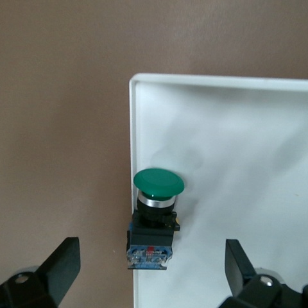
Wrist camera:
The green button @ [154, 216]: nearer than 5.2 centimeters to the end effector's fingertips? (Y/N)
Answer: Y.
